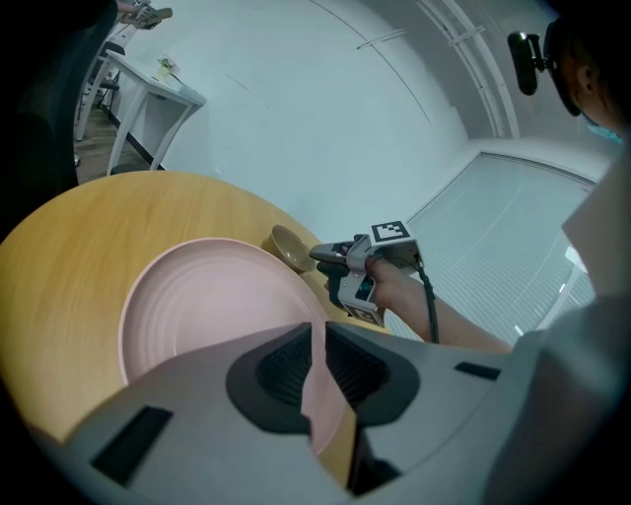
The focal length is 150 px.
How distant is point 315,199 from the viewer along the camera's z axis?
47.21 inches

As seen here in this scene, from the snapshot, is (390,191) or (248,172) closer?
(248,172)

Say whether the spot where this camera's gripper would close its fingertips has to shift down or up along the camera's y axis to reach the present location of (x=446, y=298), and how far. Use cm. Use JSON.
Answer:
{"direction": "down", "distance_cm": 19.1}

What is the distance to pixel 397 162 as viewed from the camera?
109.6 cm

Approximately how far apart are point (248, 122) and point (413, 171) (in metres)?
1.457

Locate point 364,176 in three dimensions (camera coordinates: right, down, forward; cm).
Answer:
(40.6, -63.4, 114.0)

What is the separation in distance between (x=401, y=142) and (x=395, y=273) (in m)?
1.415

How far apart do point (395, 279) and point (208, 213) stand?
328mm

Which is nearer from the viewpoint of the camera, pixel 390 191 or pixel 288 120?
pixel 288 120

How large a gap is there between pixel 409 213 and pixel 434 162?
64.3 centimetres

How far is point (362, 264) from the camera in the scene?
0.702 ft

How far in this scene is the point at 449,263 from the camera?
0.689 m

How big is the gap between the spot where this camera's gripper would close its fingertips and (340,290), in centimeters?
11.5

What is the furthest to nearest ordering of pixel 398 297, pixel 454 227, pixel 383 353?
pixel 454 227
pixel 398 297
pixel 383 353

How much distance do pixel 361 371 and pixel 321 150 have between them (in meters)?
1.274

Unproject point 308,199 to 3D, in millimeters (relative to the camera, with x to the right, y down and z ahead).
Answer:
(-67, -428, 1193)

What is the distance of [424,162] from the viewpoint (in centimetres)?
109.9

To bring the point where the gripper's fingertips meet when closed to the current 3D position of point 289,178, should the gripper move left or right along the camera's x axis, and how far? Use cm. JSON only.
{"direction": "left", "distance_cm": 22.0}

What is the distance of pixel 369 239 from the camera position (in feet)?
0.756

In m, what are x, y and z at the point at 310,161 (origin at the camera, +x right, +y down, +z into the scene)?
(-0.048, -0.701, 1.050)

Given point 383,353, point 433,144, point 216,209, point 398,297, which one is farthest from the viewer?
point 433,144

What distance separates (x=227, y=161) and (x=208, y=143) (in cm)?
22.8

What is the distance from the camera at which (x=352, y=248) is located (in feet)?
0.753

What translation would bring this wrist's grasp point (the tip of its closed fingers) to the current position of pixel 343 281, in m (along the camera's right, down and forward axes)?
(0.035, -0.005, 0.118)

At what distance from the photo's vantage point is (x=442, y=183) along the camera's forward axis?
109.2cm

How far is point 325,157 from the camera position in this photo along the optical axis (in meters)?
1.045
